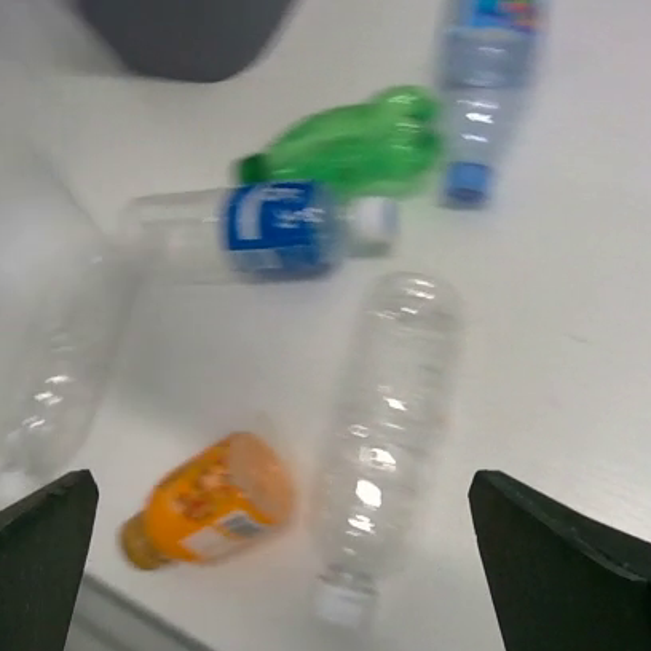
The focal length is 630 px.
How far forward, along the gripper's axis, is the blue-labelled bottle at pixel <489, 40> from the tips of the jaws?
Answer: Approximately 36.2 centimeters
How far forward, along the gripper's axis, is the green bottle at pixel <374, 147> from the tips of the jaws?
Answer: Approximately 33.7 centimeters
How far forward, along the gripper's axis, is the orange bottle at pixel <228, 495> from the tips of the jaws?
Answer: Approximately 11.6 centimeters
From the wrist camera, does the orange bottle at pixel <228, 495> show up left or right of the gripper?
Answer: Left
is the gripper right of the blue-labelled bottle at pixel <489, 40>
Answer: No
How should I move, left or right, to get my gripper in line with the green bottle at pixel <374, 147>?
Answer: Right
